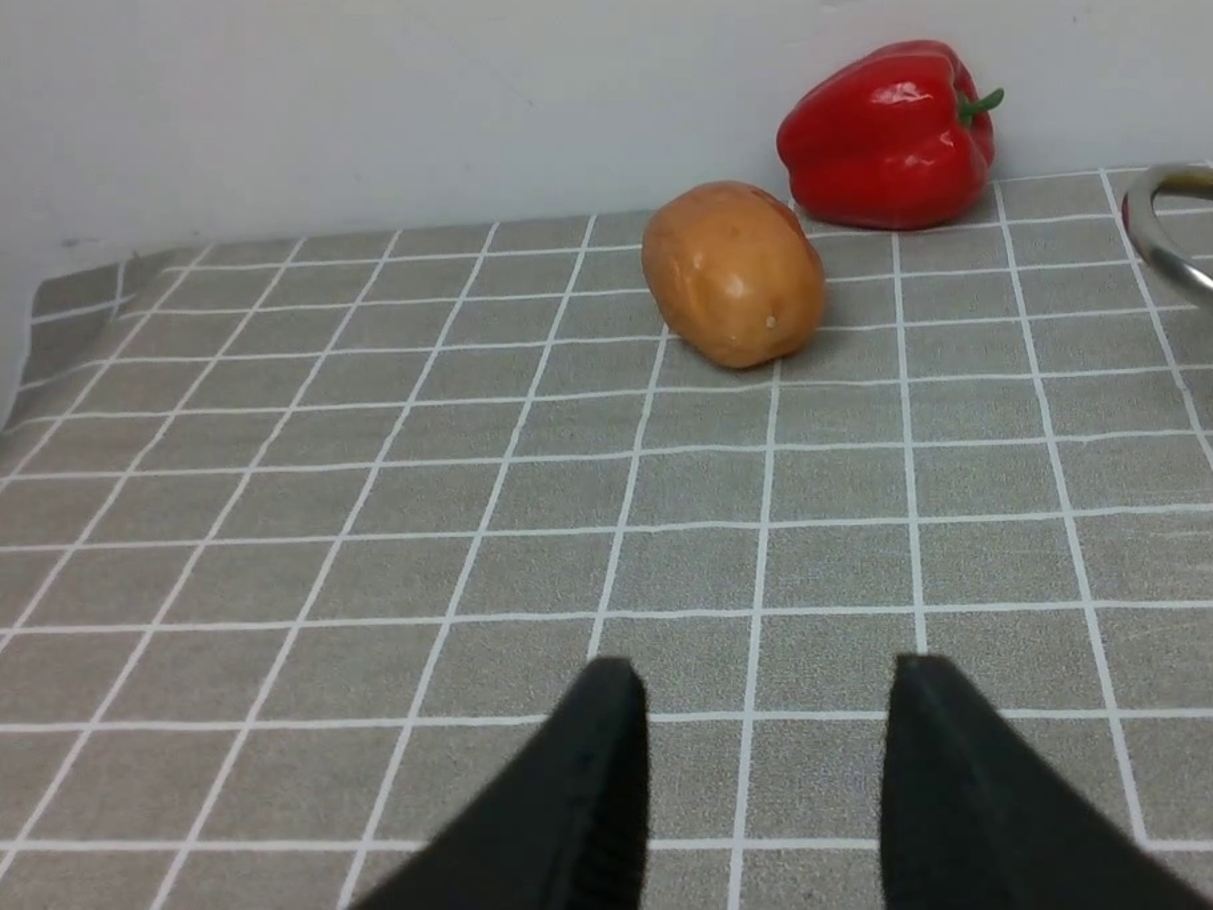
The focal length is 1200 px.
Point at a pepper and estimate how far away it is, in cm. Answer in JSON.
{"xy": [886, 135], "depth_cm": 48.1}
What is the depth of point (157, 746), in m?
0.316
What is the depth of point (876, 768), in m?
0.289
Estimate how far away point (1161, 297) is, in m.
0.446
